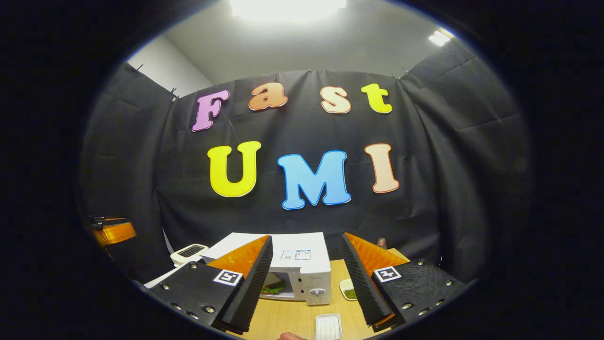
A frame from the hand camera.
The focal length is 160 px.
z offset the spot at [222, 86] from the microwave at [302, 264] = 38.4 cm.
the sandwich at [273, 285] depth estimate = 44.9 cm.
the spot at [297, 120] depth value = 75.2 cm.
the spot at [425, 137] depth value = 66.3 cm.
the spot at [250, 118] z distance from camera = 72.5 cm.
the spot at [177, 175] camera range = 66.6 cm.
